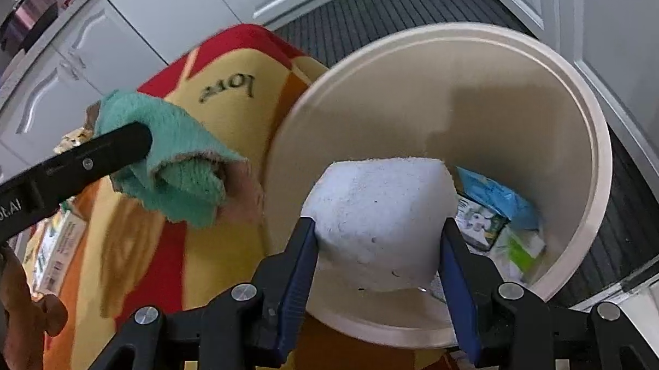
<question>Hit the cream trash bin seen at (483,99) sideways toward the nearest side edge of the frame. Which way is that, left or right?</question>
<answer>right</answer>
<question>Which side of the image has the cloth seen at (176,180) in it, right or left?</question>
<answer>left</answer>
